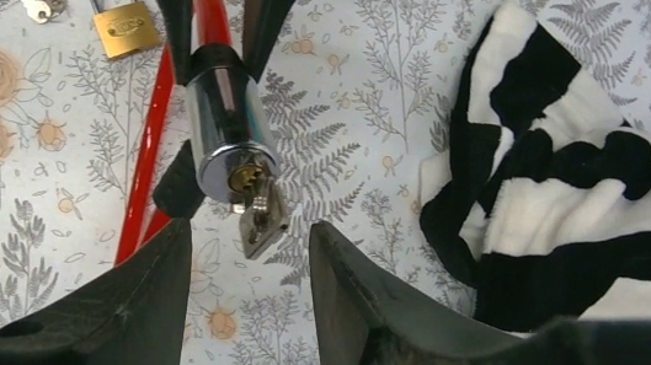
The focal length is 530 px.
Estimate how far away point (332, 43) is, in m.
0.406
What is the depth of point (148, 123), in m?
0.360
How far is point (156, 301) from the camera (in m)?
0.097
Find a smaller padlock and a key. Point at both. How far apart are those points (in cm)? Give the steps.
Smaller padlock: at (126, 27), depth ≈ 35.7 cm
Key: at (38, 11), depth ≈ 35.3 cm
Offset across the image ≈ 5.8 cm
Depth offset = 35.7 - 35.3 = 0.4 cm
Straight-line distance = √(offset across the image² + depth offset²) = √(5.8² + 0.4²) = 5.8 cm
